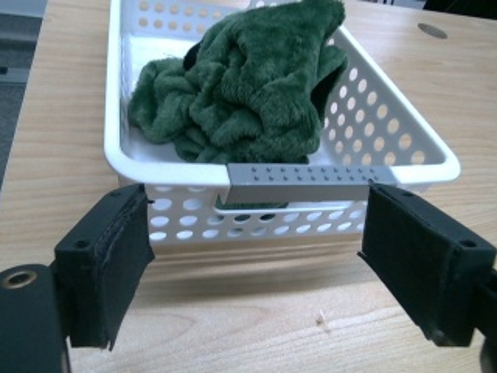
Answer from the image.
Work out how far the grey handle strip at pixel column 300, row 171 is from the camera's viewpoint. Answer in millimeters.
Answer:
It's roughly 142 mm from the lens.
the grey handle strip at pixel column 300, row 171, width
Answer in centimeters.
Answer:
The grey handle strip at pixel column 300, row 171: about 1.6 cm.
